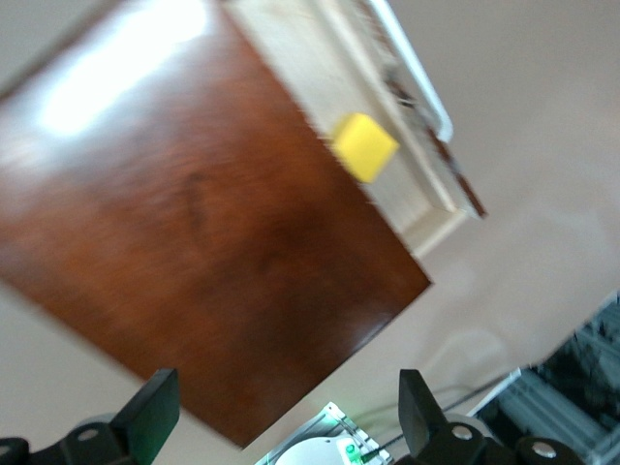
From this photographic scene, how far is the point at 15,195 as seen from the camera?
0.847 feet

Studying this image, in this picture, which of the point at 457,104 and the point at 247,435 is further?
the point at 457,104

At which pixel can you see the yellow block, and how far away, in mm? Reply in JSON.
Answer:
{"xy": [365, 145], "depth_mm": 361}

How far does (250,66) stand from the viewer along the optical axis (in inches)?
10.76

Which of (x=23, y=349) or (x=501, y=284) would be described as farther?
(x=501, y=284)

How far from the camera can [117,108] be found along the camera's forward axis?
0.850ft

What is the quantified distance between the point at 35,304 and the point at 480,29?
0.617 metres

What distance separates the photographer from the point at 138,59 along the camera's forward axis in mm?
254

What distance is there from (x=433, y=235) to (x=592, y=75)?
1.455 feet

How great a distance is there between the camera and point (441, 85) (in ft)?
1.763

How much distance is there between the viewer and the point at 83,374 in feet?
1.722

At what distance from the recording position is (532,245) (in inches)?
26.29

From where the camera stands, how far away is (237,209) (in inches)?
11.87

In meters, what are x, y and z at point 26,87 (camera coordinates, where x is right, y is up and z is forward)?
(-0.187, 0.098, 0.244)

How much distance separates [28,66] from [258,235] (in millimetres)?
340

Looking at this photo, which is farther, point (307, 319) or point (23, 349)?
point (23, 349)

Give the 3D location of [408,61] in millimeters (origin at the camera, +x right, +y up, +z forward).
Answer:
(86, 158, 337)

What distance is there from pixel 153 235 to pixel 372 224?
0.183 metres
